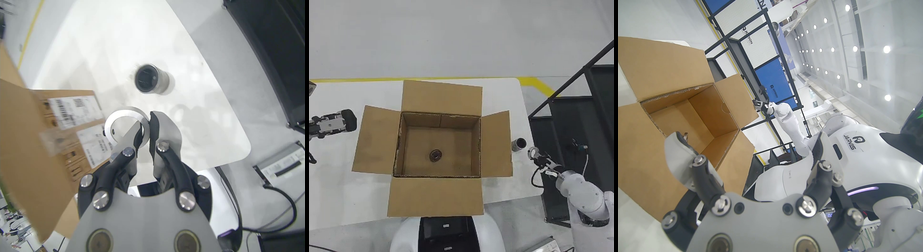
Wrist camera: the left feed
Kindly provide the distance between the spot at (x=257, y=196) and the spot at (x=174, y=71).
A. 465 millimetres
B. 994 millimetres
B.
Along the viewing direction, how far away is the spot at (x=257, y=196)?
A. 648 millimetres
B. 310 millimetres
A.
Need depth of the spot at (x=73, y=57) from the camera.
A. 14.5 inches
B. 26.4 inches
A.
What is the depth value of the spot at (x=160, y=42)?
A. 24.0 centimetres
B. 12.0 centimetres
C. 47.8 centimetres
A.
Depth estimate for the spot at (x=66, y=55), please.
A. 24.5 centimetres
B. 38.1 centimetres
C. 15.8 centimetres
B.
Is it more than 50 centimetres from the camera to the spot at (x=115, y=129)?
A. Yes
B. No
B.
